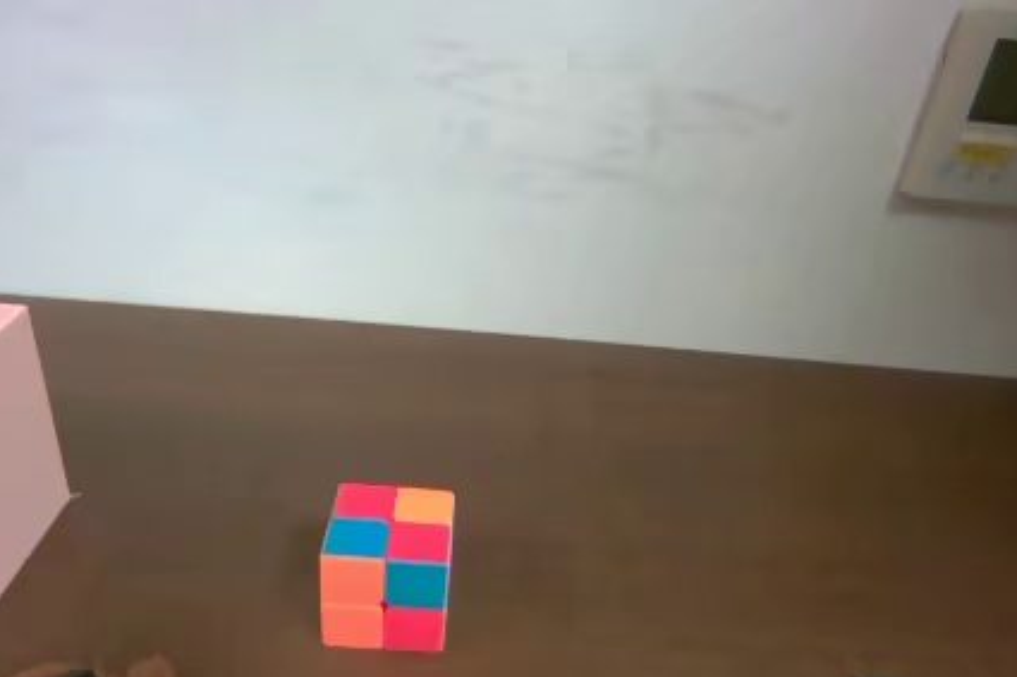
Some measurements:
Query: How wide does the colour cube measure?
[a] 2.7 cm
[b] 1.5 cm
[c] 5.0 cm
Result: c
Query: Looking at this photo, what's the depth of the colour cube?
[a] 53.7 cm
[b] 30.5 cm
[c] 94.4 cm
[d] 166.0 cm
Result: b
